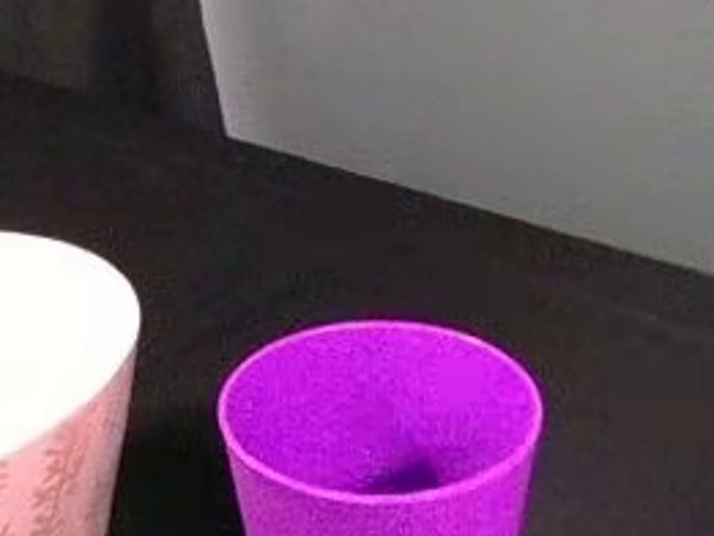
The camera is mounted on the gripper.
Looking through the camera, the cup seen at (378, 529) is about 19.5 centimetres away.
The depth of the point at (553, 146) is 81.7 centimetres.
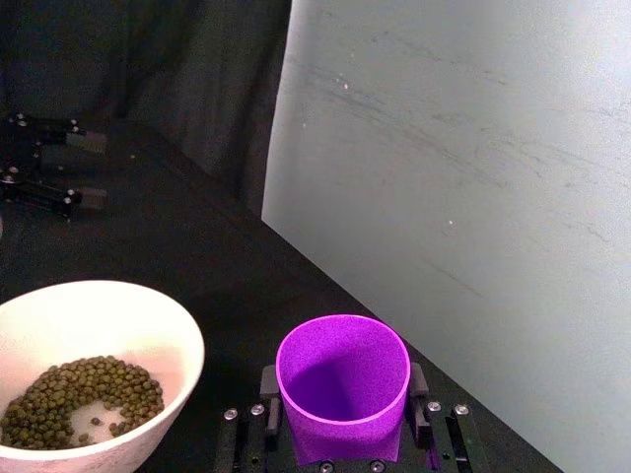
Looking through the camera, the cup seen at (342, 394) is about 17.2 centimetres away.
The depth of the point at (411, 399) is 14.3 centimetres.
